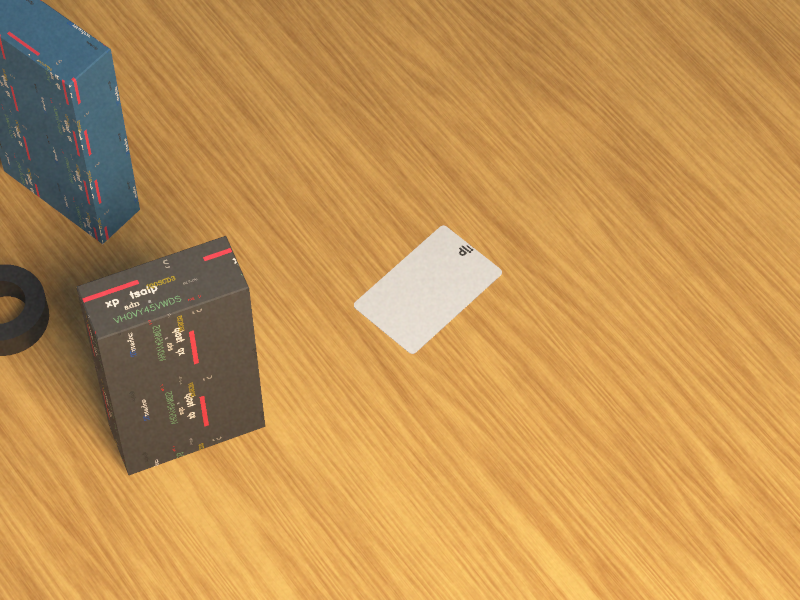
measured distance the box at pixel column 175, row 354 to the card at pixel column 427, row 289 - 0.22m
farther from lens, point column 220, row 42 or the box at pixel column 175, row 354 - point column 220, row 42
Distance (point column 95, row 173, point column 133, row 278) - 0.17m
